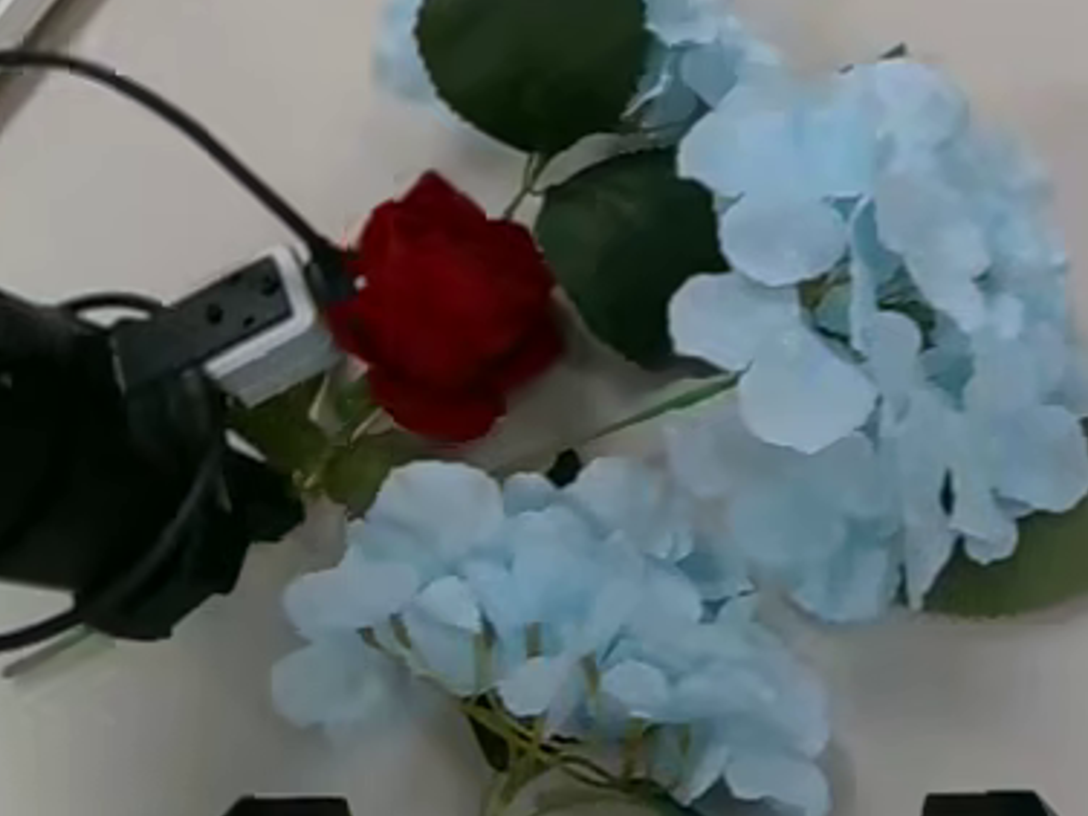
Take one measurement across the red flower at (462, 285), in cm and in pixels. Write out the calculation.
True size ≈ 8.0 cm
Edges: (370, 383), (520, 226)
Size in pixels = √((520 − 370)² + (383 − 226)²) = 217 px
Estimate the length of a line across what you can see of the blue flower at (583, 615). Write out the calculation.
True size ≈ 14.0 cm
Edges: (340, 566), (791, 657)
Size in pixels = √((791 − 340)² + (657 − 566)²) = 460 px
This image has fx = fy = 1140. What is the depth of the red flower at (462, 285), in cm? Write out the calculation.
Distance = focal length × true size / size in pixels = 1140 × 8.0 / 217 = 42.0 cm
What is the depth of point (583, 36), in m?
0.428
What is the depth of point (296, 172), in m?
0.574
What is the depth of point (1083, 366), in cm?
36.1
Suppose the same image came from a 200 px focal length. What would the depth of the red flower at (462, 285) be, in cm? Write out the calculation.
Distance = focal length × true size / size in pixels = 200 × 8.0 / 217 = 7.4 cm
